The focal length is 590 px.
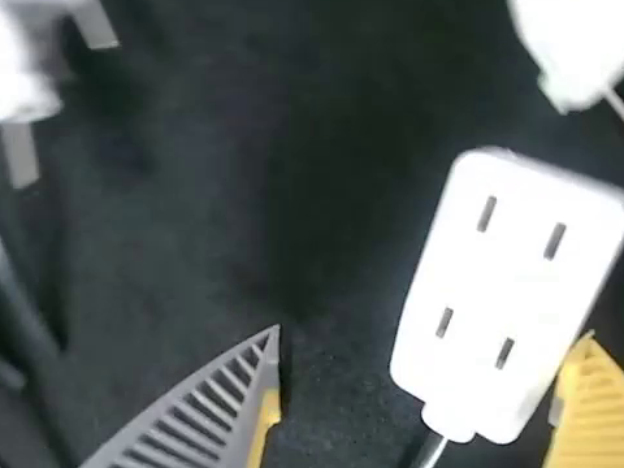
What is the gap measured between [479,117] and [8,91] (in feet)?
0.304

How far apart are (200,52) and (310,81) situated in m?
0.024

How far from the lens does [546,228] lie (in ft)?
0.370

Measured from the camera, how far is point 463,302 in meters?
0.121

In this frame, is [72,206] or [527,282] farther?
[72,206]

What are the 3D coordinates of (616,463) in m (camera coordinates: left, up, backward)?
(-0.045, -0.034, -0.086)

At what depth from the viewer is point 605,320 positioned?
12.8cm

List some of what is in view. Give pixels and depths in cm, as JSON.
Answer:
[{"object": "plug", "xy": [590, 14], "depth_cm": 11.1}, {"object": "outlet", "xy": [512, 293], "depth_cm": 11.7}]

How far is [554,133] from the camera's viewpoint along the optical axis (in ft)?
0.396

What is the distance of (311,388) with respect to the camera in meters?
0.142

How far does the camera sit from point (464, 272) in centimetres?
12.0

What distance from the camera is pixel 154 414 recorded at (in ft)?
0.324

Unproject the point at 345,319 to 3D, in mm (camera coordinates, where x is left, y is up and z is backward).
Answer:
(-8, -20, -137)

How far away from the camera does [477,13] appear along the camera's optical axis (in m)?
0.118

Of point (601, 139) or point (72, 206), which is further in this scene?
point (72, 206)

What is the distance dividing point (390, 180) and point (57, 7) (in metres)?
0.076
